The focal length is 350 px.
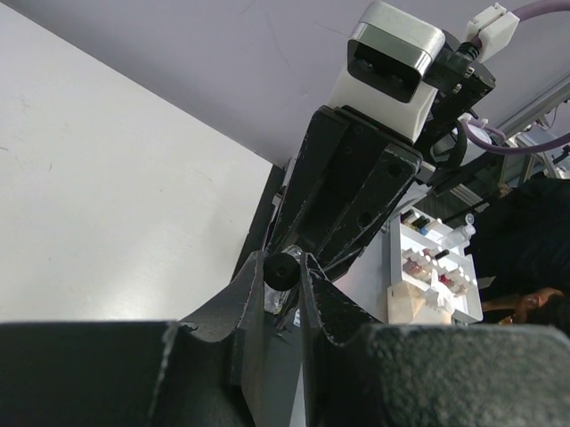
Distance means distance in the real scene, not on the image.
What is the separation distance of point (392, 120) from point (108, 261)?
48.2cm

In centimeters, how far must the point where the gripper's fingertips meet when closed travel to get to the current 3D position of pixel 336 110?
10.9

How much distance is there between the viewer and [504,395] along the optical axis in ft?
0.099

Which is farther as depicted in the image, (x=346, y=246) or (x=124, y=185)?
(x=124, y=185)

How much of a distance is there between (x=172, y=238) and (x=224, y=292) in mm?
537

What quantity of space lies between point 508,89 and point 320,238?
602 mm

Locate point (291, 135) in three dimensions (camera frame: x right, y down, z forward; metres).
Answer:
(0.011, -0.197, 0.823)

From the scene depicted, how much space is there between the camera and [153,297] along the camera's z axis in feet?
1.774

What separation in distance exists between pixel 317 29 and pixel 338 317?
673mm

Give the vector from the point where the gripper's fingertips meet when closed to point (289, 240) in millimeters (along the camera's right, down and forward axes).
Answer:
(4, -4, 70)

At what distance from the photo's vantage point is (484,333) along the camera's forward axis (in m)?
0.034

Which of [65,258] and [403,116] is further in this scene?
[65,258]

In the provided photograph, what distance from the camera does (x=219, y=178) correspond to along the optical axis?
0.727 m

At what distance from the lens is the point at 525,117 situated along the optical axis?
65.3 centimetres

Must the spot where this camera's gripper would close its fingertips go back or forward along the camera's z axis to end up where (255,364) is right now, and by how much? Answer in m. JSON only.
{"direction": "back", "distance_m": 0.065}

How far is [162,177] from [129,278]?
0.684ft

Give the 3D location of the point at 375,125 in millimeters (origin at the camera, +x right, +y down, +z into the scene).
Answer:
(55, -58, 216)

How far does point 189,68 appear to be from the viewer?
2.446 ft

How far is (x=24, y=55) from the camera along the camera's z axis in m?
0.635

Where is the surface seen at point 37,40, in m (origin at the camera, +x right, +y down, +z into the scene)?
(-0.480, -0.345, 0.667)

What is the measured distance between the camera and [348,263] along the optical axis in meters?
0.254

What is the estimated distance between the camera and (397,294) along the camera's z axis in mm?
773

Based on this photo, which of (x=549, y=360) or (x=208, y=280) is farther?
(x=208, y=280)

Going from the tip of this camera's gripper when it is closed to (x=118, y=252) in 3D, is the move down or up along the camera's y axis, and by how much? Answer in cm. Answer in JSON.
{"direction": "down", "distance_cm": 3.5}

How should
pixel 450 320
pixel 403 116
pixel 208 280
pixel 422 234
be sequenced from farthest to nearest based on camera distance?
pixel 422 234 → pixel 450 320 → pixel 208 280 → pixel 403 116

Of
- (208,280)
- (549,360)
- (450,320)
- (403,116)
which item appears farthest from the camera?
(450,320)

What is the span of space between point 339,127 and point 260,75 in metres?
0.583
